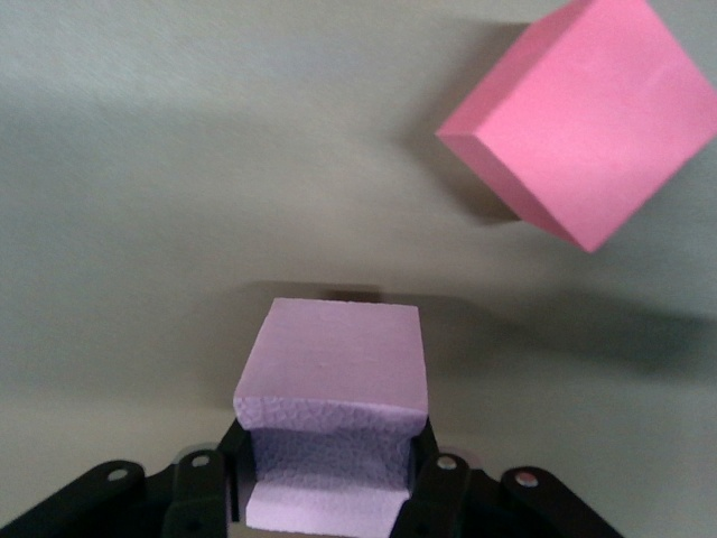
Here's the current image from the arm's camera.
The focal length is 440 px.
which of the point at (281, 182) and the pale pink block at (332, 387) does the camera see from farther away point at (281, 182)
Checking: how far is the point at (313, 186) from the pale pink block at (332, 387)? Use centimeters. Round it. 10
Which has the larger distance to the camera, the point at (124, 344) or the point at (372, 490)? point at (124, 344)
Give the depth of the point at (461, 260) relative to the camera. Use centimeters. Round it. 21
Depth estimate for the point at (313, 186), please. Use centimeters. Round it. 20
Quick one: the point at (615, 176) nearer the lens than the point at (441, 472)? nope
